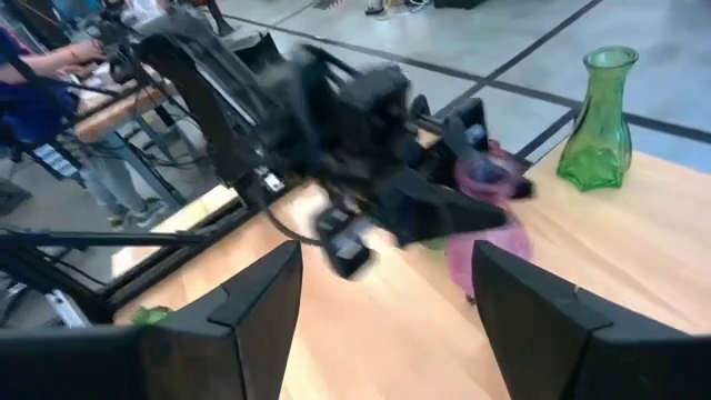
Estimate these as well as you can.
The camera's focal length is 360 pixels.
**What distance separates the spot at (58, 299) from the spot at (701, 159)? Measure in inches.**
81.6 in.

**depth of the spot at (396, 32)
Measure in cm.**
323.3 cm.

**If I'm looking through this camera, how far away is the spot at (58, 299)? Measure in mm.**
601 mm.

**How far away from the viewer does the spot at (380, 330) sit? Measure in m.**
0.487 m.

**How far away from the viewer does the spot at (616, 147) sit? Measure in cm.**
33.1 cm.

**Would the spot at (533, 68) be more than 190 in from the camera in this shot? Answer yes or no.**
No.

